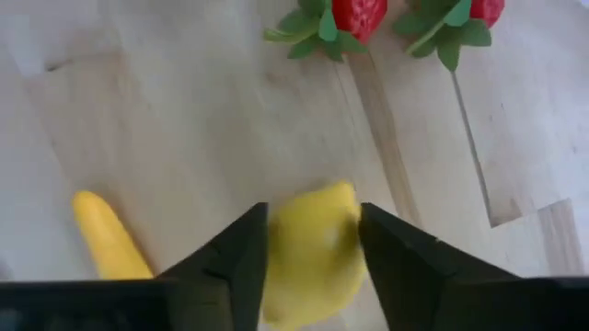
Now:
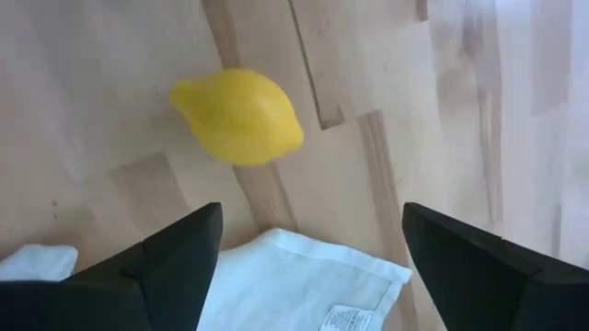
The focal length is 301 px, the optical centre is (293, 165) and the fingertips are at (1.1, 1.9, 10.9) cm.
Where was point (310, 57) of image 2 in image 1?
[479, 147]
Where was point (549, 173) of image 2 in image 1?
out of view
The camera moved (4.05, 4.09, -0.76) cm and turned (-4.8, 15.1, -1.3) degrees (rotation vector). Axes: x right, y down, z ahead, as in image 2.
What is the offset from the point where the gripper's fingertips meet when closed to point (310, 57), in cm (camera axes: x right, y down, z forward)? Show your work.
In image 1: (479, 147)
Lens distortion: small
Corrected for the turn = (479, 147) rotated by (4.8, -15.1, 1.3) degrees = (384, 128)
Parallax in x = 384 - 310 = 74 px
Pixels from centre = 384 - 293 = 91 px
Depth = (focal length * move right - pixels from centre * move ahead) / parallax = (301 * 4.05 - 91 * (-0.76)) / 74 = (1219.05 - (-69.16)) / 74 = 1288.21 / 74 = 17.4 cm
Right of the camera = (x - centre x) * depth / focal length = (310 - 293) * 17.4 / 301 = 1.0 cm
Down from the camera = (y - centre y) * depth / focal length = (57 - 165) * 17.4 / 301 = -6.2 cm
From the fingertips = (right, down, depth) - fingertips = (1.0, -6.2, 17.4) - (1.1, 1.9, 10.9) = (-0.1, -8.1, 6.5) cm
Between the fingers? no
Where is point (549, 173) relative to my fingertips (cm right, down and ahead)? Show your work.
In image 1: out of view, so can't triangulate
Depth by eye: about 26.2 cm
Right of the camera: about 22.7 cm
Down from the camera: about 0.7 cm
From the fingertips = (right, down, depth) - fingertips = (22.7, 0.7, 26.2) - (1.1, 1.9, 10.9) = (21.6, -1.2, 15.3) cm
Between the fingers? no
